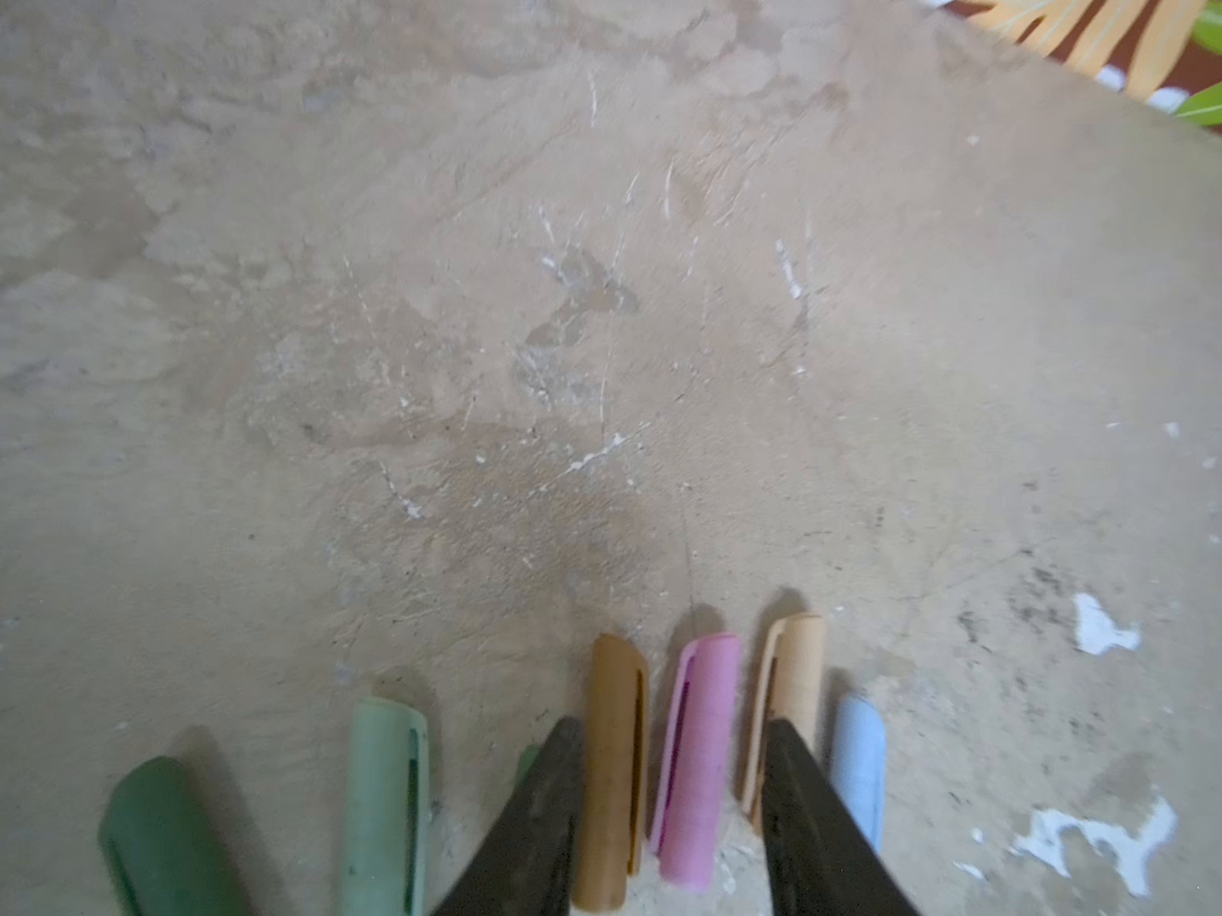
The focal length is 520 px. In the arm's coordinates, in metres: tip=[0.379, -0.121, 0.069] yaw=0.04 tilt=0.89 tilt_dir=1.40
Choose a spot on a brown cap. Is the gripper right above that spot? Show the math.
Brown cap: at (616, 763)
Going straight down, the gripper lands at: (624, 738)
Error right in the image ≈ -0.002 m
Error up in the image ≈ -0.006 m
Image right, in the arm's axes = (cos(yaw), sin(yaw)) = (cos(0.04), sin(0.04)) = (0.999, 0.040)
Image up, in the arm's axes = (-sin(yaw), cos(yaw)) = (-0.040, 0.999)
Move = error right * image right + error up * image up = -0.002 * (0.999, 0.040) + (-0.006) * (-0.040, 0.999) = (-0.002, -0.006) m
New position = tip + move = (0.379, -0.121) + (-0.002, -0.006) = (0.377, -0.127) m
Distance to move = sqrt((-0.002)^2 + (-0.006)^2) = 0.006 m
Lined up (within 0.02 m)? 0.006 < 0.02, so yes
